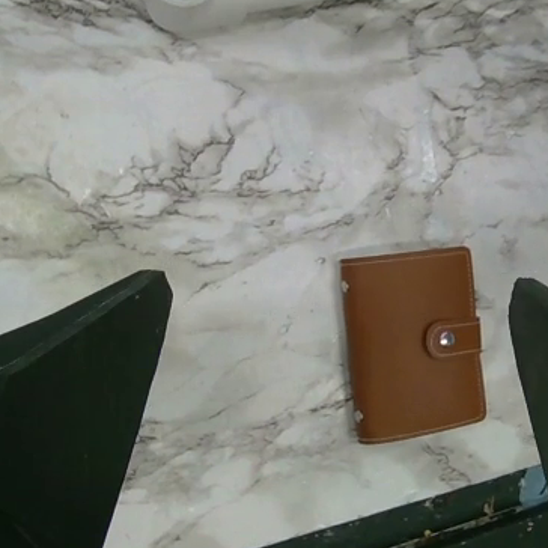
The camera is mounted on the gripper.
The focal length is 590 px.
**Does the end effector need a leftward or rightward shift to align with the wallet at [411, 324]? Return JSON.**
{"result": "right"}

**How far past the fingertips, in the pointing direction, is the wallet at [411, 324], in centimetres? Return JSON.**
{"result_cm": 8.8}

